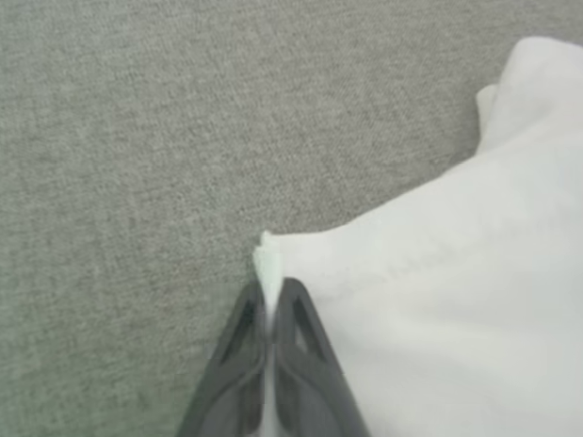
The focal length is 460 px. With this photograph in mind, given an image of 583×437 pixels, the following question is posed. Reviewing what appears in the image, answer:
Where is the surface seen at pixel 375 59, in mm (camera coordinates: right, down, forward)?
(25, -46, 144)

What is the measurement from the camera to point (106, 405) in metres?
0.09

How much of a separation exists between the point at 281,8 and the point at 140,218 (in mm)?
85

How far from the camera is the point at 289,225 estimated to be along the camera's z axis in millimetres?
111

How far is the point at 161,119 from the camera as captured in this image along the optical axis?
0.399 ft

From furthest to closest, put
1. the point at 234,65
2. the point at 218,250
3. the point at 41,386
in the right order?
the point at 234,65 > the point at 218,250 > the point at 41,386

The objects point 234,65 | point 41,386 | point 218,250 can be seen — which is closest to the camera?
point 41,386

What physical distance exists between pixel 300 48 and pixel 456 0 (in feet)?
0.20

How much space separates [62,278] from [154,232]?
0.02 meters

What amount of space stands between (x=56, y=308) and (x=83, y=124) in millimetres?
49

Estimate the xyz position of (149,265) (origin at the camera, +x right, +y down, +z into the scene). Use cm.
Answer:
(-3.2, 1.0, 10.1)

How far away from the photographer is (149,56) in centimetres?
13.2

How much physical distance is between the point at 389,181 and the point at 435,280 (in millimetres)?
29

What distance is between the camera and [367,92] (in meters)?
0.14

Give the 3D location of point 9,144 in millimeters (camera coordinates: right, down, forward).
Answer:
(-69, -18, 111)

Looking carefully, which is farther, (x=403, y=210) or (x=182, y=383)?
(x=403, y=210)

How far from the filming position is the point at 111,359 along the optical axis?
8.9cm

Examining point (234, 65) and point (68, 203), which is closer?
point (68, 203)

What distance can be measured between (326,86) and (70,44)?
0.07 m

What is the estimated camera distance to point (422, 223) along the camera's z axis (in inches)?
4.46

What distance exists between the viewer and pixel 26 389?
8.4 cm

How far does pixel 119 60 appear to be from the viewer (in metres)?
0.13

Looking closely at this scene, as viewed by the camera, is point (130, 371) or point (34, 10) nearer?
point (130, 371)
